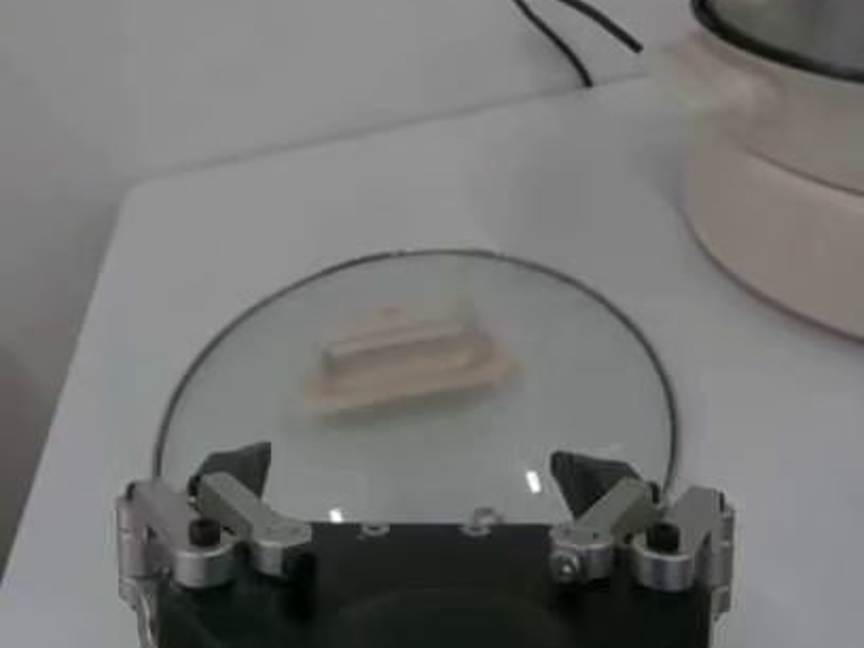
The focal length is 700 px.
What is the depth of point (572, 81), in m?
0.676
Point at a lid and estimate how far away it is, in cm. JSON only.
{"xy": [426, 367], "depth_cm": 36.1}
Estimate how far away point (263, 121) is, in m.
0.649
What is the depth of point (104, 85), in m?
0.606
